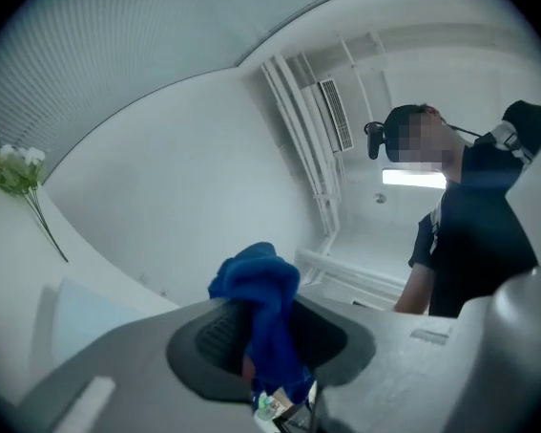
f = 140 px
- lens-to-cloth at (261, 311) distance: 0.1 m
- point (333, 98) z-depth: 1.3 m
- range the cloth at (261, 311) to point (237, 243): 1.7 m
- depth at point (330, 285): 2.2 m
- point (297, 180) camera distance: 2.4 m
